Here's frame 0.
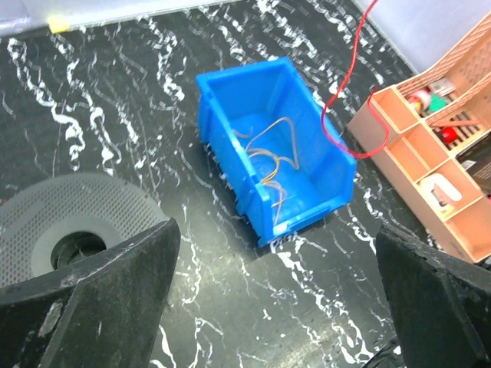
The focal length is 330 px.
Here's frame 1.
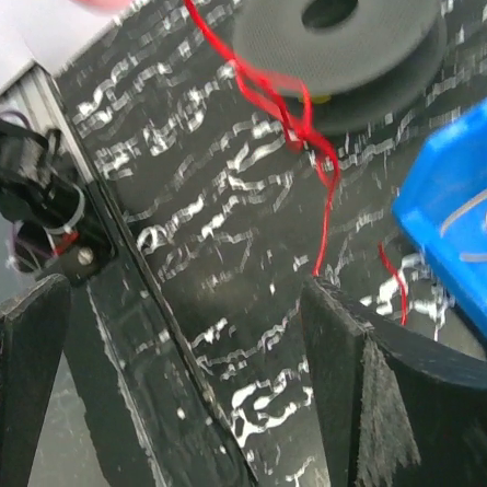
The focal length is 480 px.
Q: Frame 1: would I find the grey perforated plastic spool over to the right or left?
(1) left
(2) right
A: 2
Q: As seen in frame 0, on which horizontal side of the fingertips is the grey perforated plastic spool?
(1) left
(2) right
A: 1
